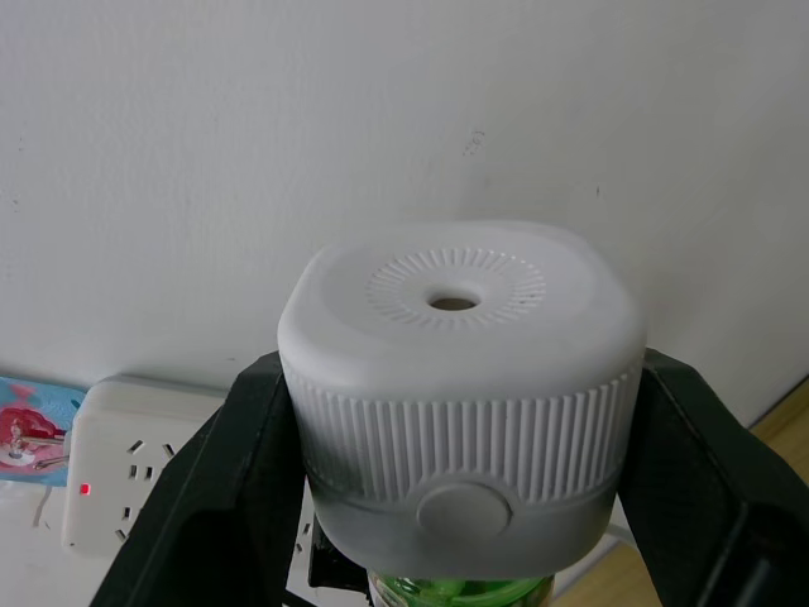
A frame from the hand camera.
Quick one: is the mosquito repellent heater under 1.1 inches wide?
nope
What's the depth of the mosquito repellent heater in this frame (inches)? Answer in a sentence.
By my estimate, the mosquito repellent heater is 2.4 inches from the camera.
